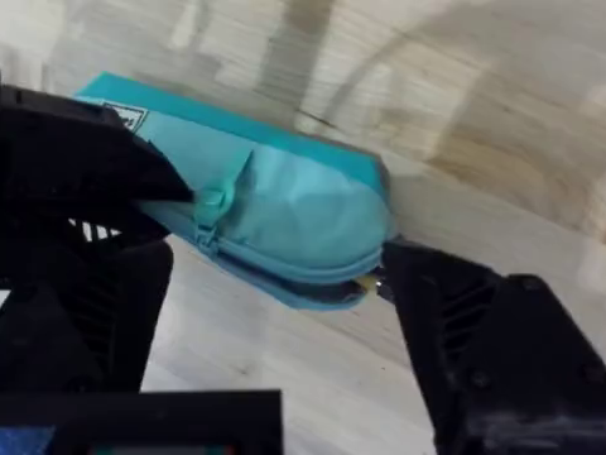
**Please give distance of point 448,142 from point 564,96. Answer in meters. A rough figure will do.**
Approx. 0.06 m.

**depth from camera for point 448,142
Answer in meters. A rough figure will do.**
Approx. 0.28 m.

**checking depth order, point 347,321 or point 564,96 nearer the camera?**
Point 564,96.

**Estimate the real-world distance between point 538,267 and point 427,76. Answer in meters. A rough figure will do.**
Approx. 0.13 m.

